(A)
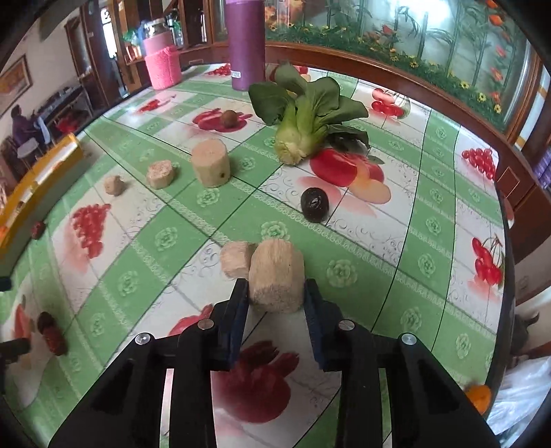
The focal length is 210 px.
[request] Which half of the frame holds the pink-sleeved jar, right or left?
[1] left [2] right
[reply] [1]
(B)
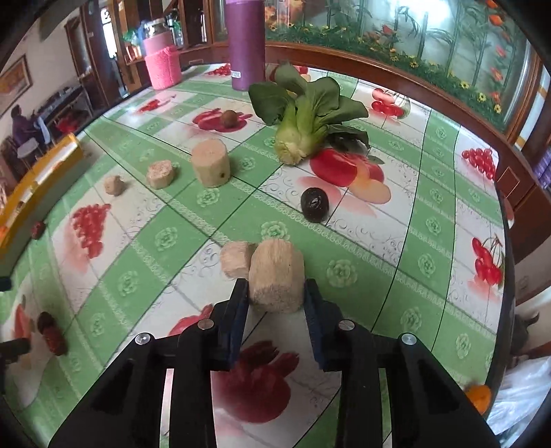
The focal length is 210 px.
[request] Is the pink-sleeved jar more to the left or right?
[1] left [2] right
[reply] [1]
